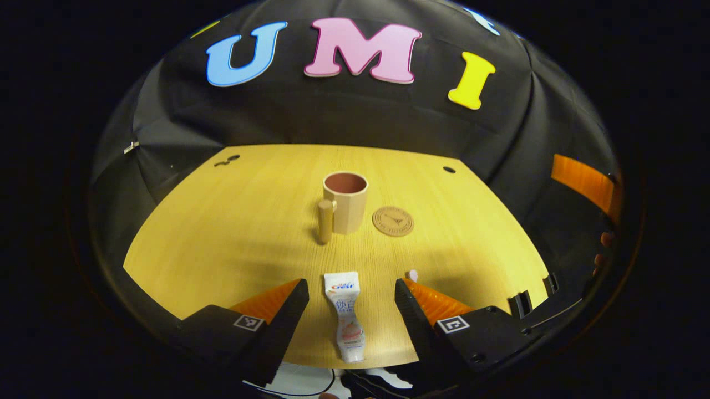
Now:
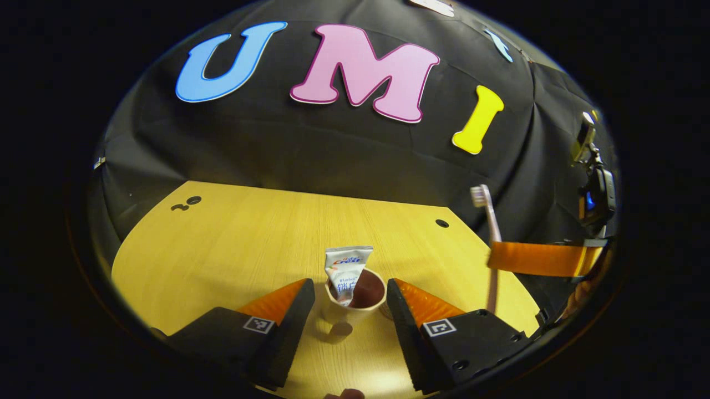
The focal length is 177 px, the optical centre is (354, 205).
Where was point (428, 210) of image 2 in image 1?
[438, 159]
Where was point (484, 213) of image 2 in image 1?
[497, 166]
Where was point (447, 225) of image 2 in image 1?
[454, 171]
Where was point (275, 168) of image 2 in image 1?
[300, 128]
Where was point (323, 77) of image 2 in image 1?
[326, 57]
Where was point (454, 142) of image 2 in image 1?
[450, 98]
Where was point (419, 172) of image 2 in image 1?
[422, 124]
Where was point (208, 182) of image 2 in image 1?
[244, 145]
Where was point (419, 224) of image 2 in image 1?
[427, 170]
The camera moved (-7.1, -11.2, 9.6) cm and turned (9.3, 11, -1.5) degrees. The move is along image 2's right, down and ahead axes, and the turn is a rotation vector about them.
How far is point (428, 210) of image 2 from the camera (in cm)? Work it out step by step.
Same point in image 1: (438, 159)
Lens distortion: too large to triangulate
Estimated depth ≈ 64.0 cm
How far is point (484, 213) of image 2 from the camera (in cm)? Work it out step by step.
Same point in image 1: (497, 166)
Lens distortion: too large to triangulate
Estimated depth ≈ 67.8 cm
